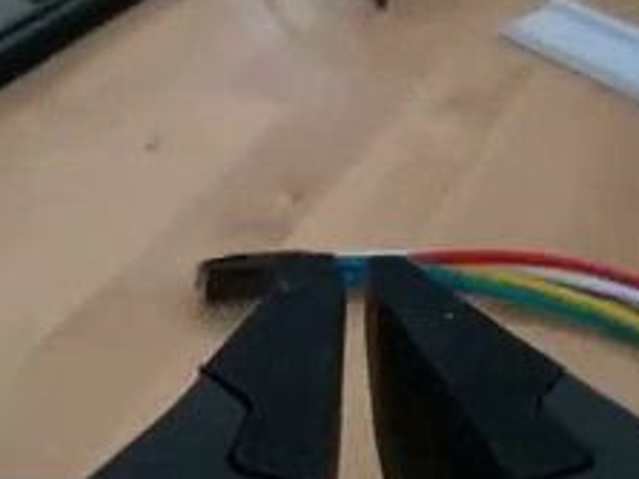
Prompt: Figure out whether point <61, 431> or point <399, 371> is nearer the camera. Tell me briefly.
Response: The nearer one is point <399, 371>.

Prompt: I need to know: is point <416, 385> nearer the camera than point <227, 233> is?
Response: yes

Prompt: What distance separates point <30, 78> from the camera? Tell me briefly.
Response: That's 17.2 inches.

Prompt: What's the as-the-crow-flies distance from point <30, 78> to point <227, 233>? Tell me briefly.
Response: Looks like 5.9 inches.

